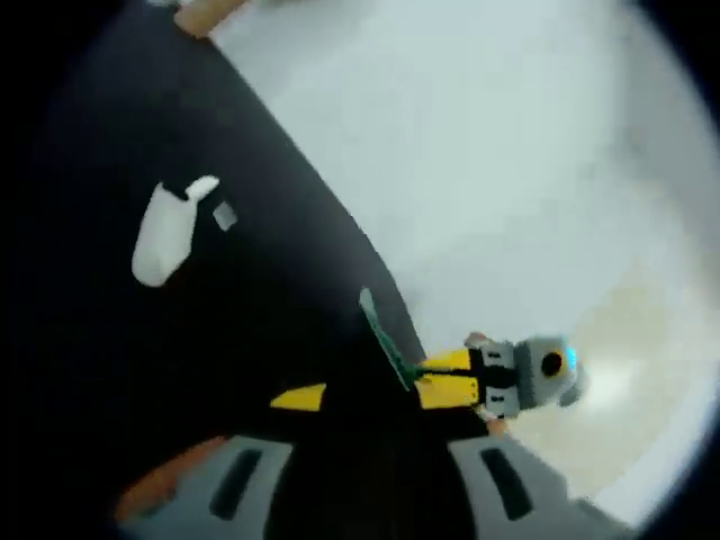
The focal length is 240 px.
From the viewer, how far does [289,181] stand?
0.965 feet

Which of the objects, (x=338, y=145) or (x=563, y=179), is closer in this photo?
(x=338, y=145)

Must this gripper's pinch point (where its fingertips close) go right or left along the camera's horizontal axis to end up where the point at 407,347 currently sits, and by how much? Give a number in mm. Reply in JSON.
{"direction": "right", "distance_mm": 87}

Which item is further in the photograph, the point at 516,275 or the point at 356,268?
the point at 516,275

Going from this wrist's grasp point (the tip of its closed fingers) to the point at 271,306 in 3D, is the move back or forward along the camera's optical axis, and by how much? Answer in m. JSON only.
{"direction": "forward", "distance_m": 0.023}

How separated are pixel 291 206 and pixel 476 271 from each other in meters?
0.686

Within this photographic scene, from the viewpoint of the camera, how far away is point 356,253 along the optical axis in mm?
478

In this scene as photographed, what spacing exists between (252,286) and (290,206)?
150 mm

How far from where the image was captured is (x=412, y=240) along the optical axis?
2.605ft

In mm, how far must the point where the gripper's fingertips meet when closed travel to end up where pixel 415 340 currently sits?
594

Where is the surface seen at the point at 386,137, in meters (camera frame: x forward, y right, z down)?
(0.498, 0.037, -0.322)

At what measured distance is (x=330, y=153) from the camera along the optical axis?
496 mm

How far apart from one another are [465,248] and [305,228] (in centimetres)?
69.5

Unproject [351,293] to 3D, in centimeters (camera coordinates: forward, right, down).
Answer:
(32.8, -2.7, 2.8)

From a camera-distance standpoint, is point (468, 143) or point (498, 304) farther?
point (498, 304)

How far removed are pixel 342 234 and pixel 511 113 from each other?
60.7cm

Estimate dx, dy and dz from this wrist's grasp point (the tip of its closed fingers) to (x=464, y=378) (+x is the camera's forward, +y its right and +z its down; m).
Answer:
(0.043, 0.078, 0.035)

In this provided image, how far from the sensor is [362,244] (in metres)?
0.597

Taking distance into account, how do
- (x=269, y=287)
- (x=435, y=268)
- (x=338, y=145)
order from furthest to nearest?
(x=435, y=268), (x=338, y=145), (x=269, y=287)

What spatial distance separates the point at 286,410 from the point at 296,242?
0.181m

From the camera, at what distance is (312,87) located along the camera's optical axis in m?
0.363

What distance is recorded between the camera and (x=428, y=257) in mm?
872

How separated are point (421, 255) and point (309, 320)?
731 mm

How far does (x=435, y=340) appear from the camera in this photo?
728mm

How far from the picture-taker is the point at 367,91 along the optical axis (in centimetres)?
39.9

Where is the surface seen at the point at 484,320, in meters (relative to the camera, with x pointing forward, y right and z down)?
(0.688, 0.362, 0.150)

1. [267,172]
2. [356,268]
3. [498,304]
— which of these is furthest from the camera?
[498,304]
